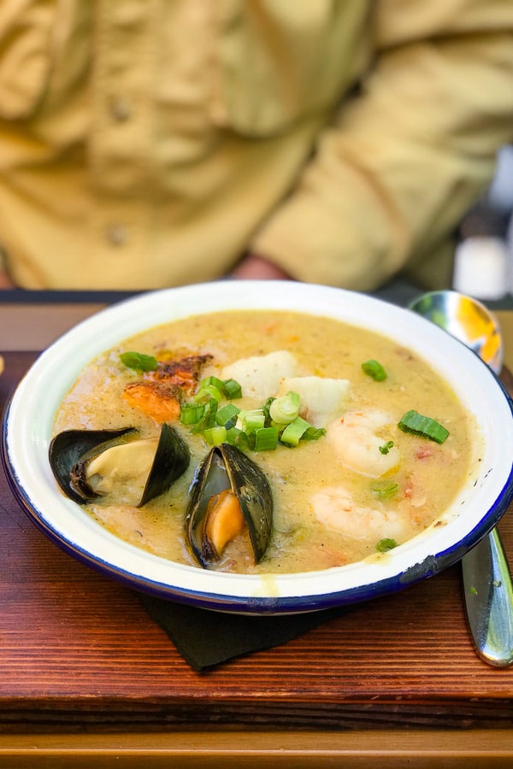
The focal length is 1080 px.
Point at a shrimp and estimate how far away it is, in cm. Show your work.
Pixel: (356, 516)
Edges: (309, 500), (404, 533)
Size in the image = √((404 - 309)² + (533 - 500)²) = 101 px
Real size ≈ 3.6 cm
Distance from the camera = focal length · real size / size in the image = 1080 · 3.6 / 101 = 38.5 cm
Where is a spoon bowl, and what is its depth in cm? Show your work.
Pixel: (464, 323)
Edges: (422, 294), (503, 352)
Size in the image = √((503 - 422)² + (352 - 294)²) = 100 px
Real size ≈ 4.8 cm
Distance from the camera = focal length · real size / size in the image = 1080 · 4.8 / 100 = 51.8 cm
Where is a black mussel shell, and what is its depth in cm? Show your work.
Pixel: (98, 443)
Edges: (50, 461), (189, 460)
Size in the image = √((189 - 50)² + (461 - 460)²) = 139 px
Real size ≈ 5.0 cm
Distance from the camera = focal length · real size / size in the image = 1080 · 5.0 / 139 = 38.8 cm
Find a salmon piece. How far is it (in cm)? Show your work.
Pixel: (179, 372)
Edges: (144, 378), (211, 359)
Size in the image = √((211 - 144)² + (378 - 359)²) = 70 px
Real size ≈ 2.9 cm
Distance from the camera = focal length · real size / size in the image = 1080 · 2.9 / 70 = 44.7 cm
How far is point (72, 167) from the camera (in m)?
0.607
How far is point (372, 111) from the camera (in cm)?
64.1
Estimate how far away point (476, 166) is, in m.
0.648
